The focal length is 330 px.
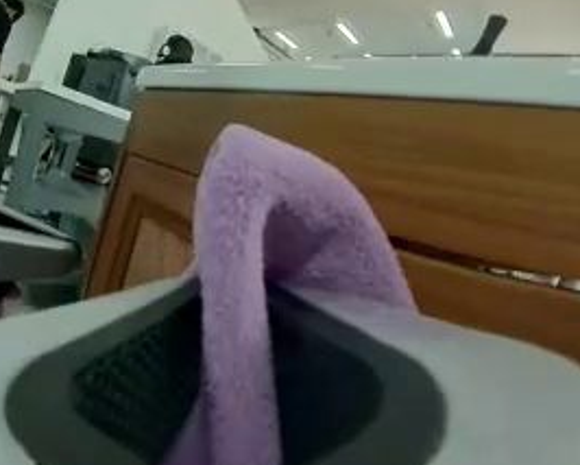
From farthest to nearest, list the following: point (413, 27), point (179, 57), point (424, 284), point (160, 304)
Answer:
point (413, 27), point (179, 57), point (424, 284), point (160, 304)

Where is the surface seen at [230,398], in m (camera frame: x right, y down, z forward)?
(-0.015, 0.046, 0.091)

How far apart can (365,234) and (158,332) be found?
66 millimetres

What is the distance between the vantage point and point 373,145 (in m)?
0.17

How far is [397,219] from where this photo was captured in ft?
0.55

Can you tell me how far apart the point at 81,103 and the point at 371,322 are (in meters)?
1.05

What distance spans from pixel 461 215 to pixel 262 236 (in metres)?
0.11

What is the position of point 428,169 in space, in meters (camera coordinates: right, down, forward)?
(0.068, -0.028, 0.158)

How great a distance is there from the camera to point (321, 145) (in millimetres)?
191

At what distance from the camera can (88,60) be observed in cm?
211.3

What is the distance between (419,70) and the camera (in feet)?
0.52

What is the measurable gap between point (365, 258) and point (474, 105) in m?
0.10

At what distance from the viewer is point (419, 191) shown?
16.1cm

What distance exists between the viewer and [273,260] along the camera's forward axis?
10.3 cm

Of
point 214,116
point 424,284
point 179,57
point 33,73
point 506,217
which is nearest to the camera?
point 506,217

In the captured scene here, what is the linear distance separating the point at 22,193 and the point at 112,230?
0.76m

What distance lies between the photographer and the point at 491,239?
144 mm

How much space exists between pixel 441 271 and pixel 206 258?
0.378 feet

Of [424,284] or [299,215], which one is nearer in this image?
[299,215]

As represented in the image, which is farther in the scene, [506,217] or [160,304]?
[506,217]

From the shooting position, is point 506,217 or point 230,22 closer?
point 506,217

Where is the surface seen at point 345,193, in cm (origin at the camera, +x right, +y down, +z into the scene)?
(1.8, -1.2, 10.5)

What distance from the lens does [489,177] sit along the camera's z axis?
14.3 centimetres
